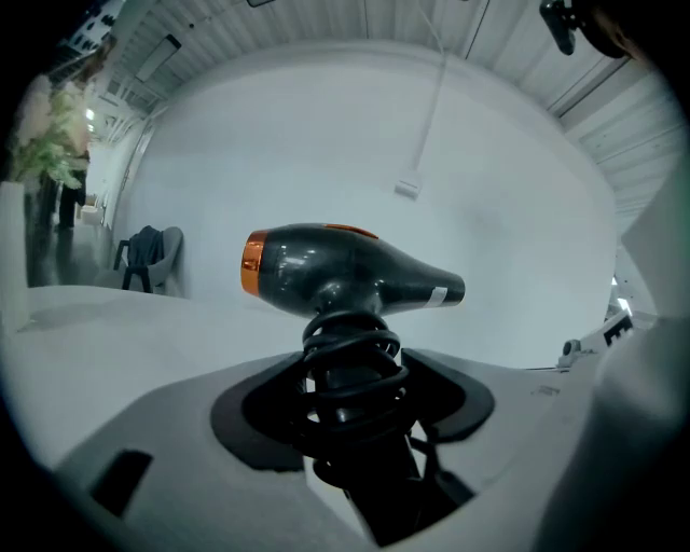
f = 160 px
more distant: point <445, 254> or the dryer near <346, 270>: point <445, 254>
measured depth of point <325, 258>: 11 cm
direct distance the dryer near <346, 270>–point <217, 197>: 101 cm
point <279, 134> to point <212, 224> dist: 59 cm
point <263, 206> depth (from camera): 66 cm
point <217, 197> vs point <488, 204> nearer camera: point <488, 204>
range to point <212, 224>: 70 cm
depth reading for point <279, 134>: 63 cm
